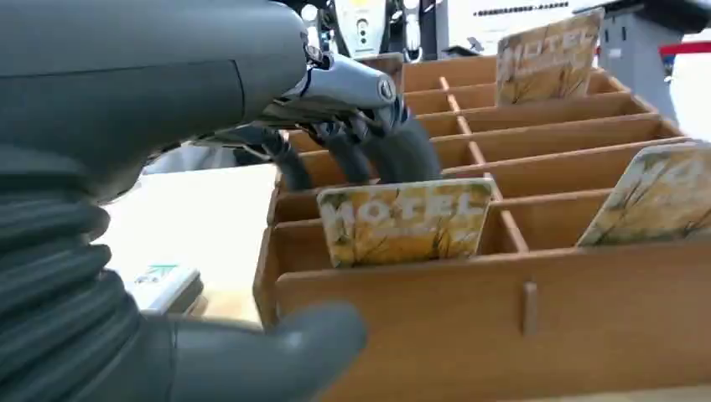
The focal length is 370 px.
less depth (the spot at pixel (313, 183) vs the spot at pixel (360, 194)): the spot at pixel (360, 194)
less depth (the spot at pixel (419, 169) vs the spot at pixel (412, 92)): the spot at pixel (419, 169)
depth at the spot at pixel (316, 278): 135 mm
